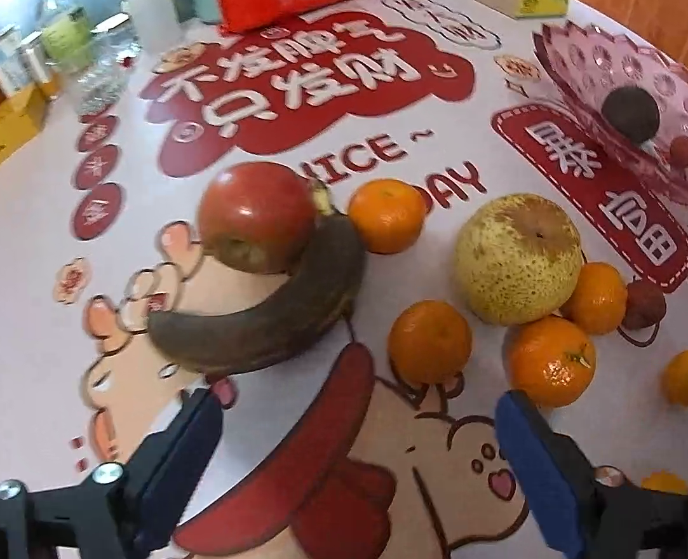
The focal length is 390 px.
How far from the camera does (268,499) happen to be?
0.165 meters

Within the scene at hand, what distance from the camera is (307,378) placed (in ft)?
0.643

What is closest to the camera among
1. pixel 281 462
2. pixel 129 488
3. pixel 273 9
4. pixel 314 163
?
pixel 129 488

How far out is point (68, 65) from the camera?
12.79 inches

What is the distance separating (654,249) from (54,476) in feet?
1.434

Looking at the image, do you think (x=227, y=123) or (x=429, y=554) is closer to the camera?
(x=429, y=554)

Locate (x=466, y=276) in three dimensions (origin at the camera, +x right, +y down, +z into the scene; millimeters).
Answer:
(58, -2, 180)

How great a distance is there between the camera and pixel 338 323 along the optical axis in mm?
211

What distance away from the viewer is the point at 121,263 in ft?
0.800

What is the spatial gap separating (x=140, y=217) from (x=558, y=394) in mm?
293

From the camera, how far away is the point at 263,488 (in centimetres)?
16.8

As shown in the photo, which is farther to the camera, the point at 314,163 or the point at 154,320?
the point at 314,163

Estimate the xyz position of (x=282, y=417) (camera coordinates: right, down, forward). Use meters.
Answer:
(-0.031, 0.069, 0.186)

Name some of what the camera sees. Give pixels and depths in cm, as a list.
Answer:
- dark avocado (633, 114): 24.0 cm

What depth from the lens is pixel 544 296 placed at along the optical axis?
162 mm

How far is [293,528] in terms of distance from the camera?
0.515 ft

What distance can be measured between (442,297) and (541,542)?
5.74 inches

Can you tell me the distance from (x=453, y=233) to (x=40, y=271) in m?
0.317
